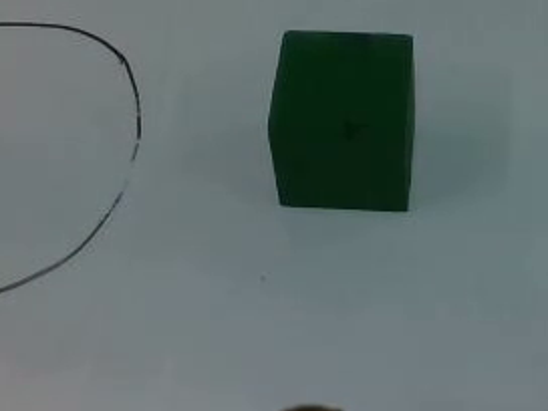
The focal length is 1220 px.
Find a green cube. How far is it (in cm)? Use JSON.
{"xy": [343, 111], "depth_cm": 42.7}
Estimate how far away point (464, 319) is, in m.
0.432
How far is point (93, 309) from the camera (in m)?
0.443
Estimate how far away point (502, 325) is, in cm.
43.0
